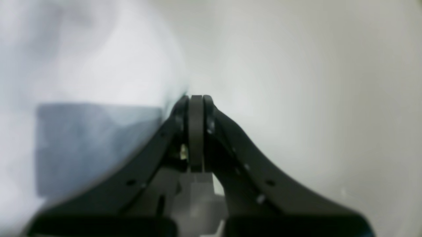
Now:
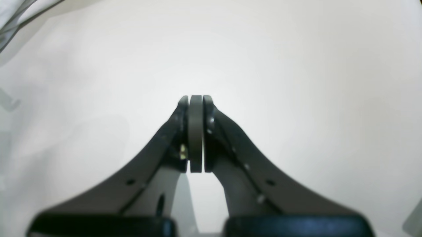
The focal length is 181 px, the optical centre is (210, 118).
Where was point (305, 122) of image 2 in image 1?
out of view
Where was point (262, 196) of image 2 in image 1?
on the gripper
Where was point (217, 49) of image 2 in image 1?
hidden
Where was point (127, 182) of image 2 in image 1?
on the gripper
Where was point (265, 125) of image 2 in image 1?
out of view
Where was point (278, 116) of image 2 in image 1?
out of view
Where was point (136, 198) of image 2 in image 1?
on the gripper
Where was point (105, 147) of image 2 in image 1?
out of view
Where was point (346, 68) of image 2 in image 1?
out of view
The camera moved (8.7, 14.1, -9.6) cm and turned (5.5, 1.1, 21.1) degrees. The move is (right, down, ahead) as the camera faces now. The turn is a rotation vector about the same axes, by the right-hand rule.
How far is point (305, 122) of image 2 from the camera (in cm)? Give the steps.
Match in image 1: out of view, so can't triangulate
Depth ≈ 22.9 cm
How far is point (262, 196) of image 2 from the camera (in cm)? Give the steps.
Match in image 1: it moves with the camera, so can't triangulate
Depth ≈ 5.3 cm
